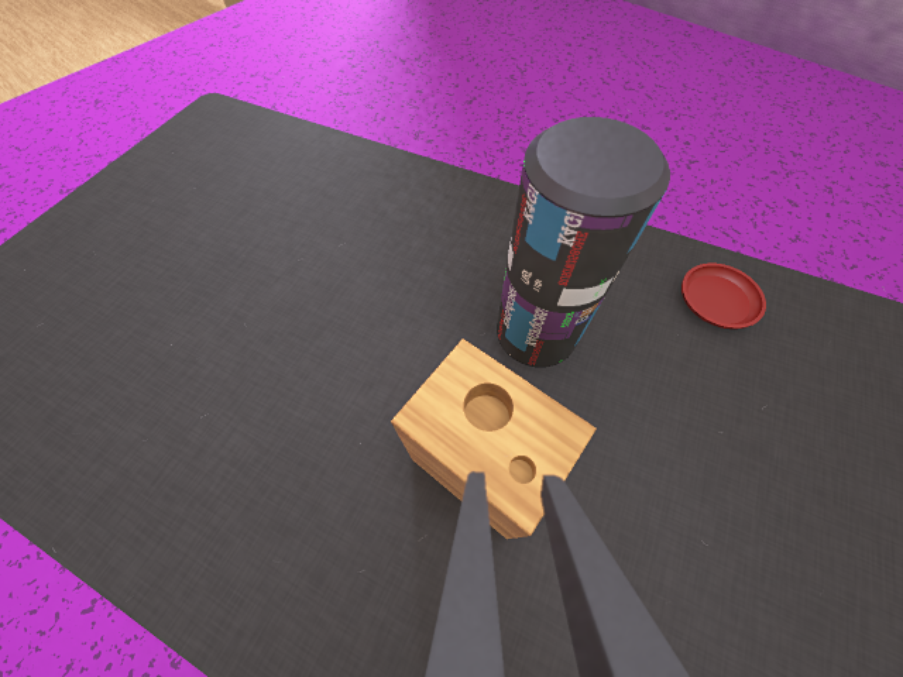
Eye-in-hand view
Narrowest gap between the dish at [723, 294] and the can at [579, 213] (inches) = 3.0
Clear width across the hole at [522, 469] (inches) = 0.4
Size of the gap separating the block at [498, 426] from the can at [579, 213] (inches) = 1.5
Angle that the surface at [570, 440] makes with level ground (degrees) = 0
